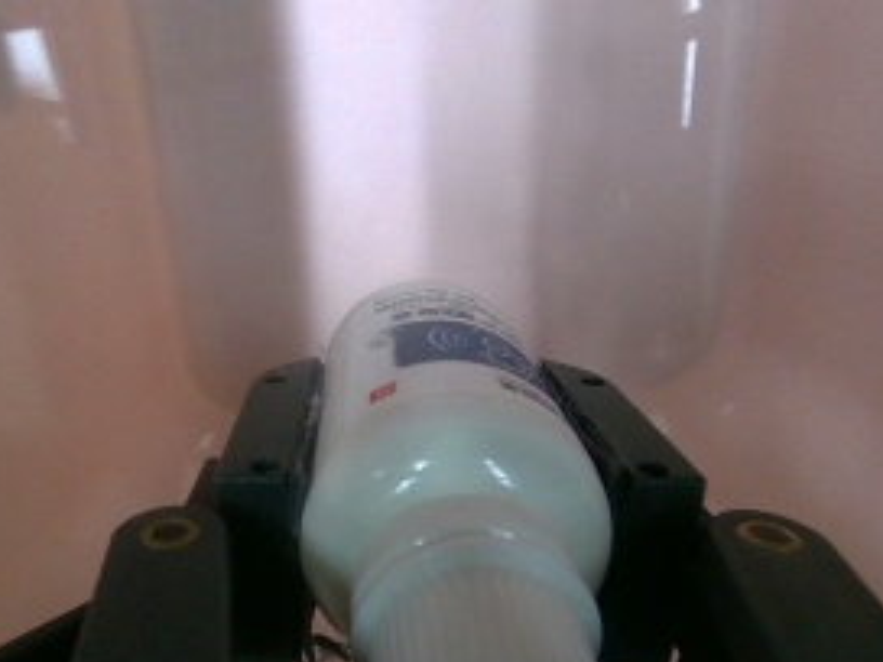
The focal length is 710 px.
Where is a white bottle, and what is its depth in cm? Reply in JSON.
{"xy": [456, 530], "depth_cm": 6.4}
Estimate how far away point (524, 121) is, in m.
0.17
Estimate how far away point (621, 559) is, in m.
0.08
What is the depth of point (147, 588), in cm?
6.4
